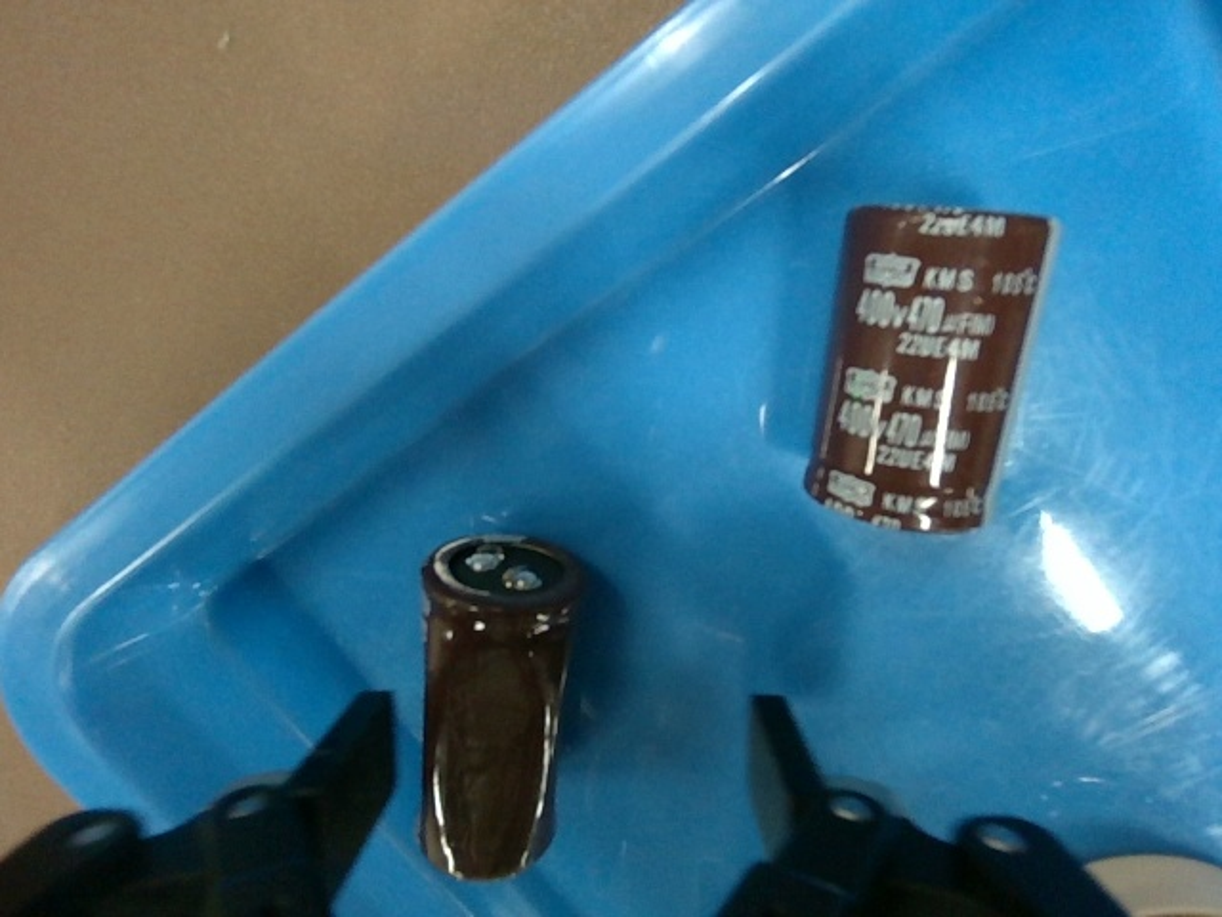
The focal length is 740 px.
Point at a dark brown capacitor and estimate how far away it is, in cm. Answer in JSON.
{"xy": [940, 291], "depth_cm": 9.9}
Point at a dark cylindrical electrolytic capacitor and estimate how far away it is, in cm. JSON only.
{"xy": [503, 593], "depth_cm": 12.7}
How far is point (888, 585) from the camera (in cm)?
14.3
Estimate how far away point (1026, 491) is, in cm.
13.5
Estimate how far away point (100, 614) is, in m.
0.132
